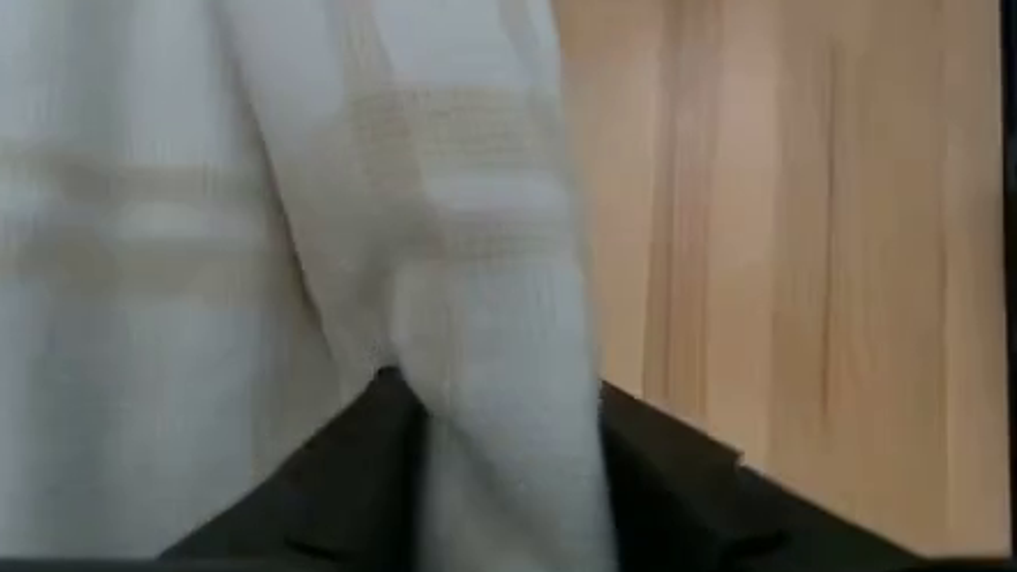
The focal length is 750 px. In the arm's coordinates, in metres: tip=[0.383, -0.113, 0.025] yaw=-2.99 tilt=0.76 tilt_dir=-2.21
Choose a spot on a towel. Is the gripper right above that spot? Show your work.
Towel: at (499, 469)
Where the gripper would land: (399, 416)
Offset right in the image ≈ -0.014 m, after correcting for the viewing angle (in raw pixels, the point is right of the landing spot)
Offset up in the image ≈ -0.006 m
Image right, in the arm's axes = (cos(yaw), sin(yaw)) = (cos(-2.99), sin(-2.99)) = (-0.989, -0.151)
Image up, in the arm's axes = (-sin(yaw), cos(yaw)) = (0.151, -0.989)
Move = offset right × image right + offset up × image up = -0.014 × (-0.989, -0.151) + (-0.006) × (0.151, -0.989) = (0.013, 0.008) m
New position = tip + move = (0.383, -0.113) + (0.013, 0.008) = (0.396, -0.105) m
Distance to move = √(0.013² + 0.008²) = 0.015 m
Lined up (within 0.02 m)? 0.015 < 0.02, so yes
